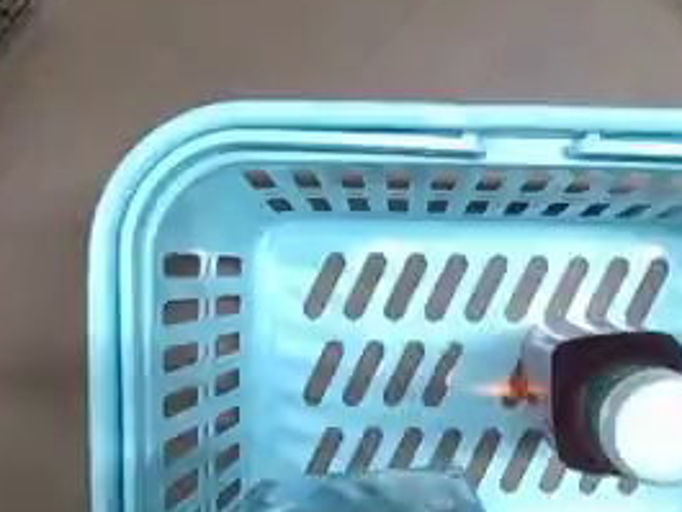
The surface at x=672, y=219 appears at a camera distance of 515 millimetres.
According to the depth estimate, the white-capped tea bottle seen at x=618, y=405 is 339 millimetres from the camera.
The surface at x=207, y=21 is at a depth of 552 millimetres.
